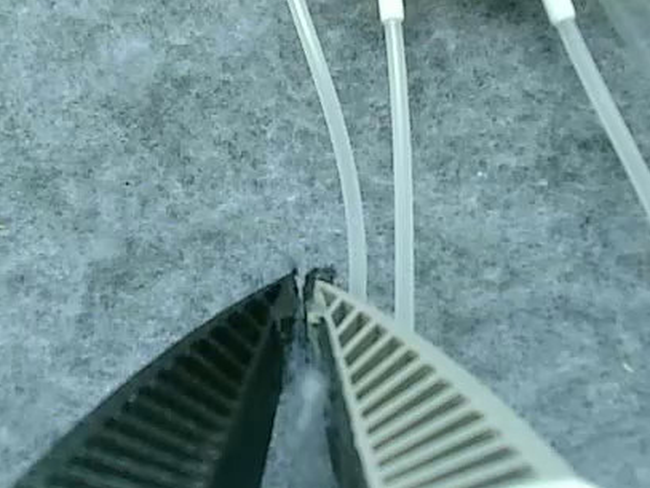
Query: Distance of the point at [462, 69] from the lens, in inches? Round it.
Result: 5 inches
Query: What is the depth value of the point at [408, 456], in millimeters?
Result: 88 millimeters
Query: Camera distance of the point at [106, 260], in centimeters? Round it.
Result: 15 centimeters
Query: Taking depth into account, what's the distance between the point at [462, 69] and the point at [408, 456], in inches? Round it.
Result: 3 inches
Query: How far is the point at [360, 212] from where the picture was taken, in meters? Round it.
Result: 0.14 meters
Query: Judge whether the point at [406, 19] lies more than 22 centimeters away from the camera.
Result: no
